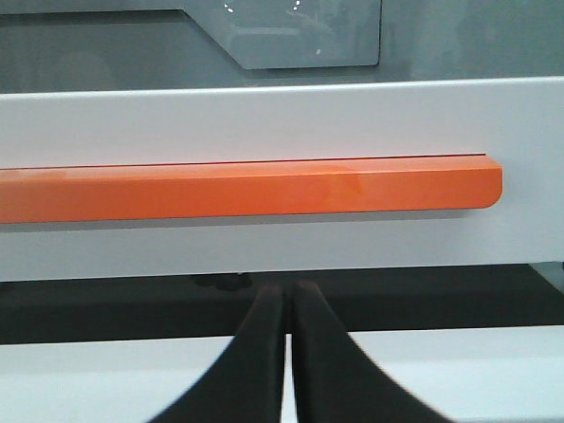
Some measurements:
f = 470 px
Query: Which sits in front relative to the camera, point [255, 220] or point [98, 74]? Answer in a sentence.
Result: Point [255, 220] is nearer.
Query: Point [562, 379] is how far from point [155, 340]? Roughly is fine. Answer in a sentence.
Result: It's about 22 cm.
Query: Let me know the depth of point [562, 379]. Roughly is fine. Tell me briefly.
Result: 24 cm or so.
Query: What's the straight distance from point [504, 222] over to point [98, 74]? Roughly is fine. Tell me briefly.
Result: Approximately 86 cm.
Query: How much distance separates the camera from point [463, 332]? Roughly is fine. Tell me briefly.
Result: Roughly 28 cm from the viewpoint.
